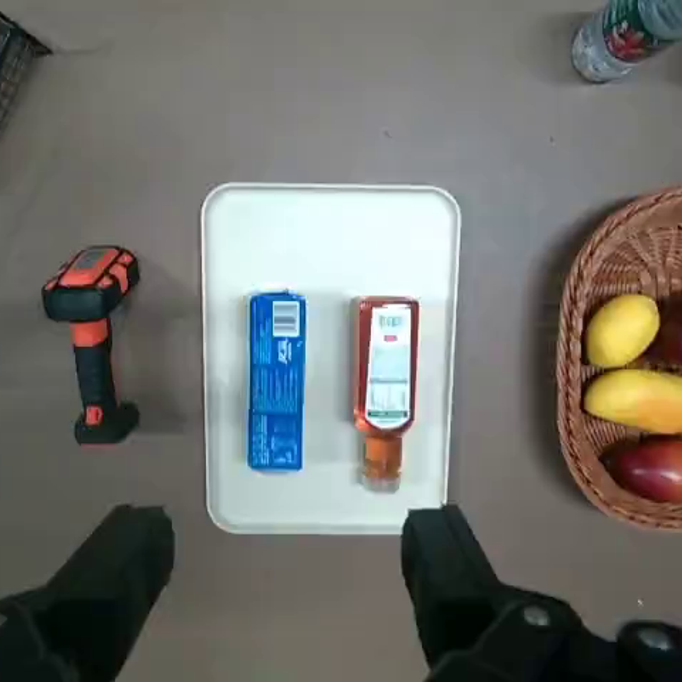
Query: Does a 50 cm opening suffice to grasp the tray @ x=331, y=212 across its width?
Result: yes
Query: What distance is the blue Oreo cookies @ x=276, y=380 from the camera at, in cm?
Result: approx. 53.2 cm
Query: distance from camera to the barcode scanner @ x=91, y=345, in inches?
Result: approx. 19.6 in
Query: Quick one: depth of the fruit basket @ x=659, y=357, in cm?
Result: approx. 56.7 cm
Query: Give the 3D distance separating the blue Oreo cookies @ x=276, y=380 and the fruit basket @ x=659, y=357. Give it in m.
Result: approx. 0.397 m
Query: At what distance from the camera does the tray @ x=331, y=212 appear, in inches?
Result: approx. 22.2 in
